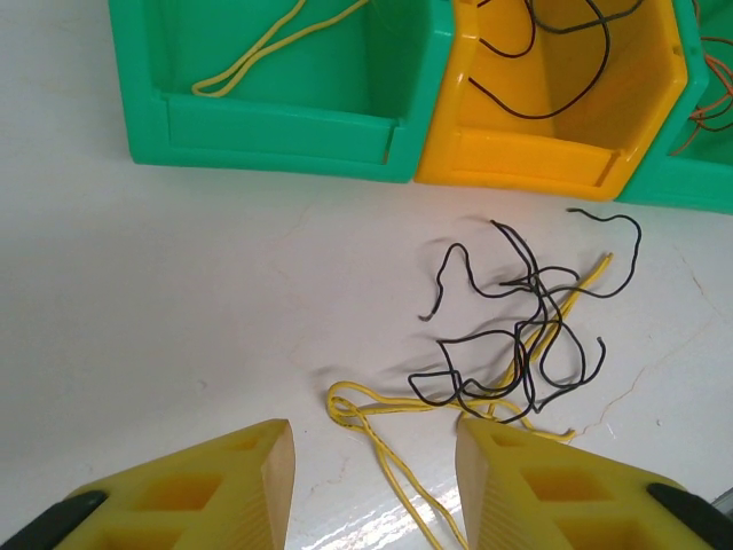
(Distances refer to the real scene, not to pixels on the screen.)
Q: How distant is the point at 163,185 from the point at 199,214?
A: 2.1 cm.
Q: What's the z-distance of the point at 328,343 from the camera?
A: 21.3 cm.
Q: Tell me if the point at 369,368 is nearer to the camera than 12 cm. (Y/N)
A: N.
